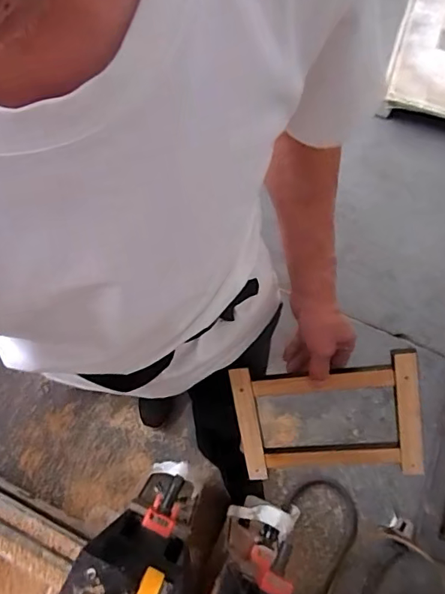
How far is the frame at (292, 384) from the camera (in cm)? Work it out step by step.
Edges: (235, 413), (421, 413)
True size ≈ 25.4 cm
Apparent size = 421 − 235 = 186 px
Focal length ≈ 470 px
Depth = focal length × true size ÷ apparent size = 470 × 25.4 ÷ 186 = 64.2 cm
